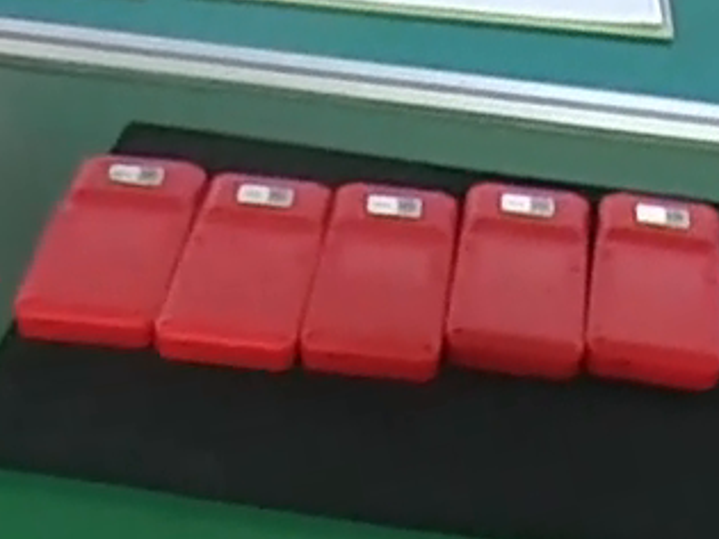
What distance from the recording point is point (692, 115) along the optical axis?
0.80 m

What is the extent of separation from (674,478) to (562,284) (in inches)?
4.67

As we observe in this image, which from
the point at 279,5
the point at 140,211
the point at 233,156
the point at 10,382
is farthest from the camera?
the point at 279,5

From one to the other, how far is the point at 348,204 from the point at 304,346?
9.6cm

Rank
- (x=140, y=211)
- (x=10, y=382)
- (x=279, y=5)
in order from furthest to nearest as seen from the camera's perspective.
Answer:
(x=279, y=5) > (x=140, y=211) > (x=10, y=382)

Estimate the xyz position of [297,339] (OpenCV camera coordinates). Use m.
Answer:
(-0.026, 0.030, 0.580)

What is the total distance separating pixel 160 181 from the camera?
0.65 metres

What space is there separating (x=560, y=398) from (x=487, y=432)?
0.129 feet

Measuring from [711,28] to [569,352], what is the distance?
1.160ft

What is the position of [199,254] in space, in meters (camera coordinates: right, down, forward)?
(-0.071, -0.007, 0.618)

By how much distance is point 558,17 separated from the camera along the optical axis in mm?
858

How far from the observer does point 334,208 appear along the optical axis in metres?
0.65

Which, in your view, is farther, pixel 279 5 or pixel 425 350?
pixel 279 5

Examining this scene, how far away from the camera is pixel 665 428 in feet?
2.13

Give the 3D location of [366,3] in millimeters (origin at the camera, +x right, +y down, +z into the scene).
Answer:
(5, -166, 855)

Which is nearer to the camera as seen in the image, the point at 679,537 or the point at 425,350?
the point at 425,350

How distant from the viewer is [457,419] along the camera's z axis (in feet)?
2.12

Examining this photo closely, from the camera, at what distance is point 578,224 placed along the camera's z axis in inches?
25.44

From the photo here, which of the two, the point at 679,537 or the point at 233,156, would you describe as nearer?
the point at 679,537

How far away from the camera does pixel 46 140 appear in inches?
31.41

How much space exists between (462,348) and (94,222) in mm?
178

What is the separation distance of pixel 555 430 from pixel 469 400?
4.6 centimetres

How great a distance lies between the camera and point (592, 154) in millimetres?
754
